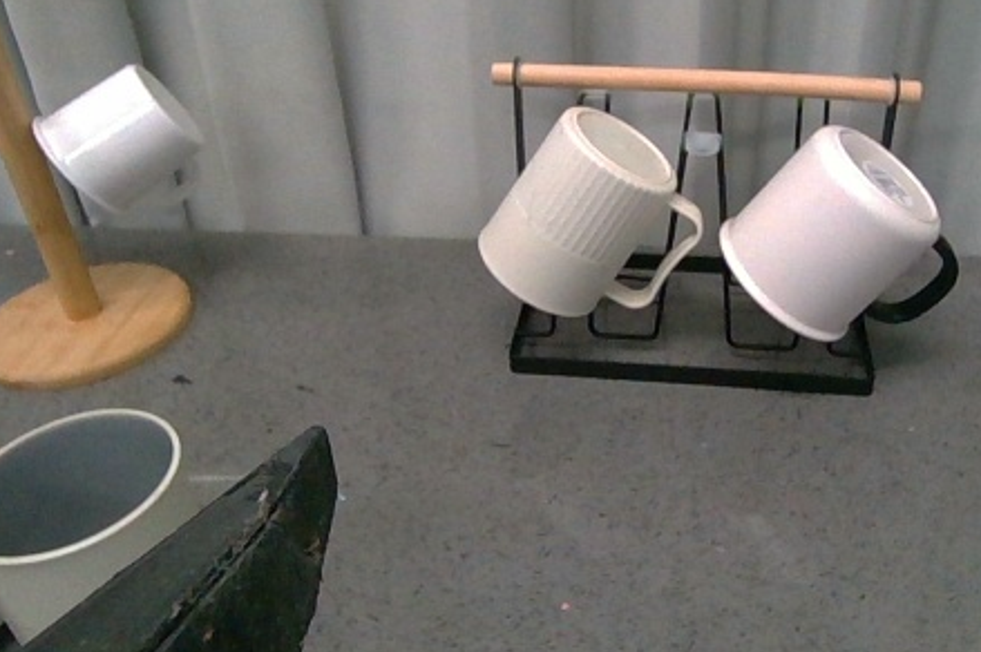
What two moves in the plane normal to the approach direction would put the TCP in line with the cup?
24.4 centimeters left, 22.0 centimeters down.
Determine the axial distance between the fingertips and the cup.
19.3 centimeters.
